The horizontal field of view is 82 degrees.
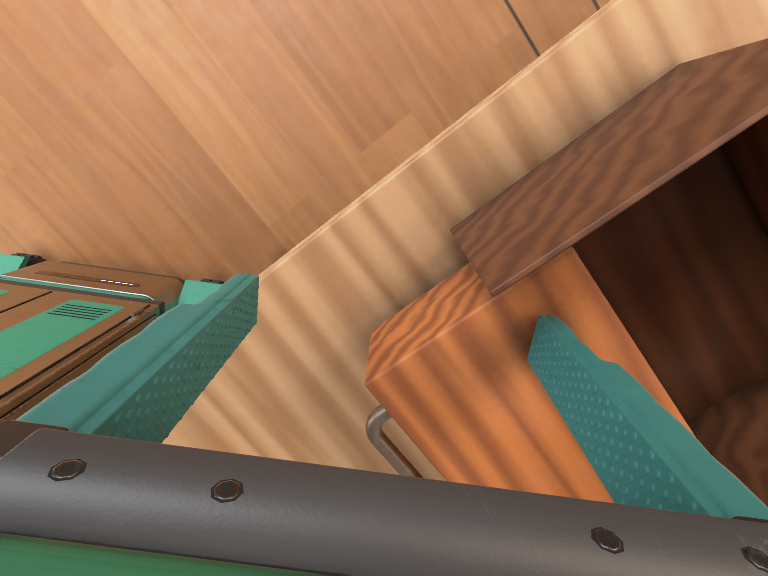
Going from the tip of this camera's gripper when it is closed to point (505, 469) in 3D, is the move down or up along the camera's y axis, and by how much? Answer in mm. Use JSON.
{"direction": "down", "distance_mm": 83}

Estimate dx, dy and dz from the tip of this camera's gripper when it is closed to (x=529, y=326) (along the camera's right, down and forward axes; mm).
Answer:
(64, 4, 5)

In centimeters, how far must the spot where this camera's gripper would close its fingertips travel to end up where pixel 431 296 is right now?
6.5

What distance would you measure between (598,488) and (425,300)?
0.138 m

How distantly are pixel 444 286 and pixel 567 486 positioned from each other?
12.8 cm

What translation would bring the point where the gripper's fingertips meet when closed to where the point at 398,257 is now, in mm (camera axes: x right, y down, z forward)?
(4, -34, 87)

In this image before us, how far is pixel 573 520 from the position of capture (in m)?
0.071

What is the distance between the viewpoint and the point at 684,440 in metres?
0.118

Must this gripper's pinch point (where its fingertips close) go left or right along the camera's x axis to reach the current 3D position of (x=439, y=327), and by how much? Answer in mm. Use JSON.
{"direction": "right", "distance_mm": 22}

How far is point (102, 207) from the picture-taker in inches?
41.62

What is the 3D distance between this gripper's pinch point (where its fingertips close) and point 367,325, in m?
0.104

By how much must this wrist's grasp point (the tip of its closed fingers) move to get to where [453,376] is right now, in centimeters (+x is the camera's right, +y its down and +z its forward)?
(2.9, 3.0, 1.4)

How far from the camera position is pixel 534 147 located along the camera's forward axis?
0.271 m

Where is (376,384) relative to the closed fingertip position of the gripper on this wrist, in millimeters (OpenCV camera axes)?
(-9, 34, 17)

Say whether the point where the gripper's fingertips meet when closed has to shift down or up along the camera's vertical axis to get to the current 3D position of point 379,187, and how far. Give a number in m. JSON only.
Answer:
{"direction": "up", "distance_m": 0.078}

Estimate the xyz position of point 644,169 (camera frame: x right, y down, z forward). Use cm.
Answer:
(9.6, -4.4, 16.4)

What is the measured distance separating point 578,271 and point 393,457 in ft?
0.502

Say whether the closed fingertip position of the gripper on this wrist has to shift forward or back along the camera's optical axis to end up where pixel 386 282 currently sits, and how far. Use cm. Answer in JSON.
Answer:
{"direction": "forward", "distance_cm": 9.2}

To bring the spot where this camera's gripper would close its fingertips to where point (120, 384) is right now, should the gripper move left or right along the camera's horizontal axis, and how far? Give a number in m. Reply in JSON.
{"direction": "left", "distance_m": 0.069}

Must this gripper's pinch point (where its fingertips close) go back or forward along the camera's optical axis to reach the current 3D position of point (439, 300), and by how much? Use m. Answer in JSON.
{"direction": "forward", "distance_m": 0.045}
